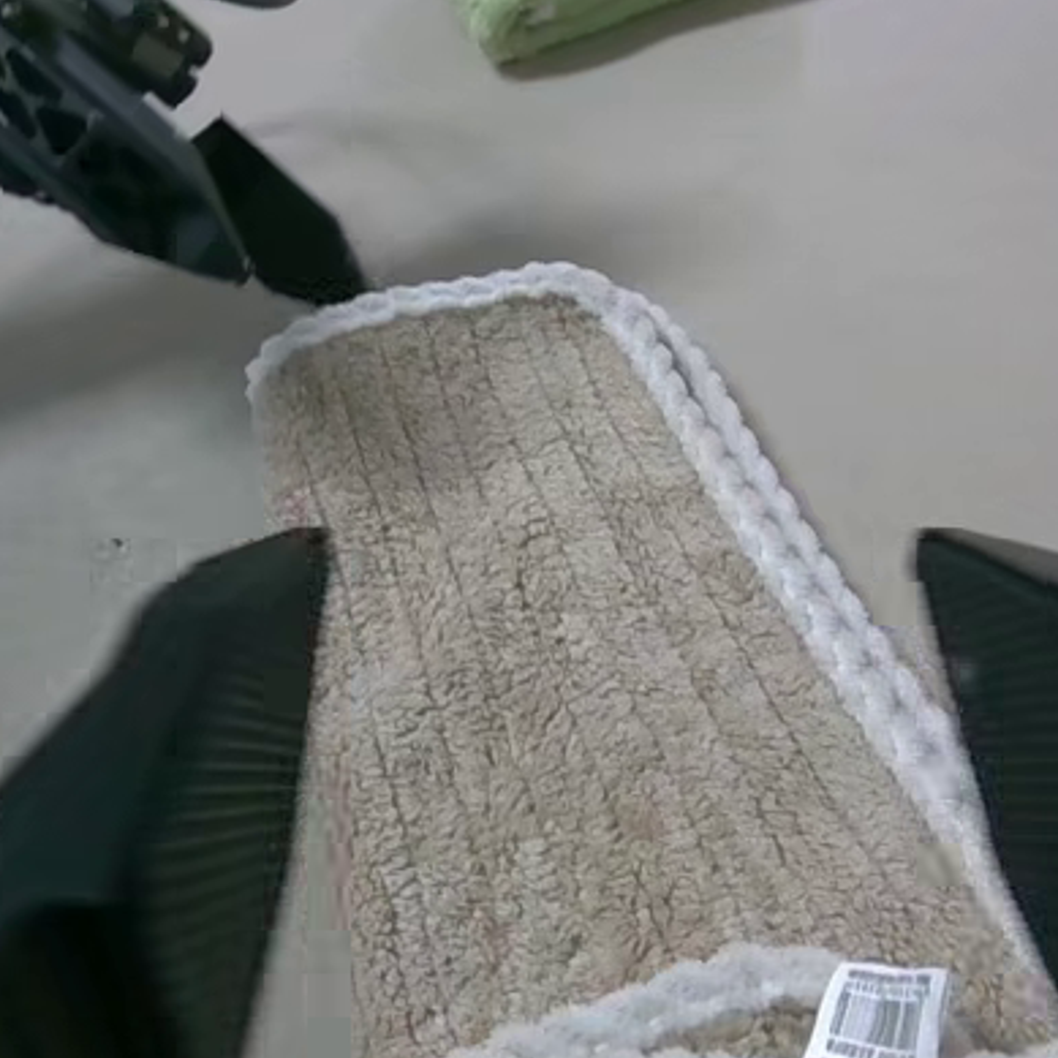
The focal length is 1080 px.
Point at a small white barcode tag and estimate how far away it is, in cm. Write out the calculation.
Pixel: (879, 1015)
Opposite edges: (820, 1015), (940, 1024)
Size in the image = sqrt((940 - 820)^2 + (1024 - 1015)^2) = 120 px
True size: about 1.6 cm
Depth = focal length * true size / size in the image = 1080 * 1.6 / 120 = 14.4 cm
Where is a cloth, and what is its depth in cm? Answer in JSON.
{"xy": [618, 743], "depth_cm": 20.4}
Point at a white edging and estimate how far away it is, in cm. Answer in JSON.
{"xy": [909, 730], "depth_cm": 19.3}
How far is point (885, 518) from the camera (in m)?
0.232
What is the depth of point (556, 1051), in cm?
16.4
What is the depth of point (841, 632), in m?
0.212
